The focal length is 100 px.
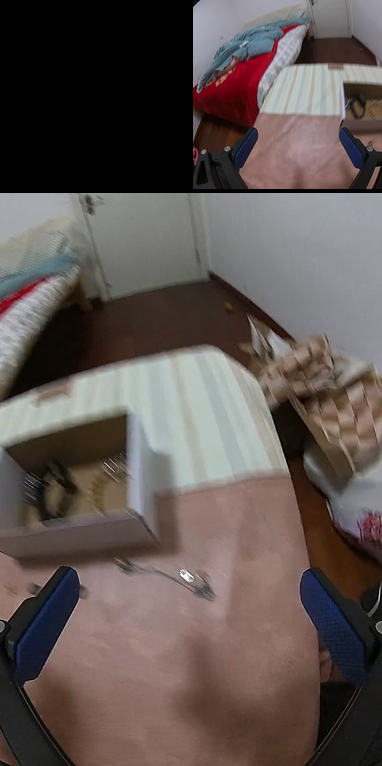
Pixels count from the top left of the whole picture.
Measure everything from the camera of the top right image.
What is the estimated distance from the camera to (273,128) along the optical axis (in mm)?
296

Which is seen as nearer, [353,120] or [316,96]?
[353,120]

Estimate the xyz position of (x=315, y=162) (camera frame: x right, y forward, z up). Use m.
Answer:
(0.065, 0.194, -0.167)

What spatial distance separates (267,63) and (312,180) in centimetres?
53.9

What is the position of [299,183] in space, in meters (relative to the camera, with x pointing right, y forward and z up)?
(0.022, 0.166, -0.216)

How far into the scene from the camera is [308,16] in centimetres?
156.5

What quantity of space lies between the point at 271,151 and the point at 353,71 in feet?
1.470

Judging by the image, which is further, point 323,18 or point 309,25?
point 323,18

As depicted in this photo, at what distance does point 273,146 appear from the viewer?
256 millimetres

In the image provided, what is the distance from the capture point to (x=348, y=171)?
0.146 m

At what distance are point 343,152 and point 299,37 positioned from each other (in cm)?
107.9

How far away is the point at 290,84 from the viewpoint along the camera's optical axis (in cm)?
41.0

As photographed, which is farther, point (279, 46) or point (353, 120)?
point (279, 46)

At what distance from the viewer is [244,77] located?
0.463 meters

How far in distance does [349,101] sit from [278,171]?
0.297m

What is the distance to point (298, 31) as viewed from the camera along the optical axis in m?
1.051

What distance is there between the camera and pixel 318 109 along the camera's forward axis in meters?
0.295
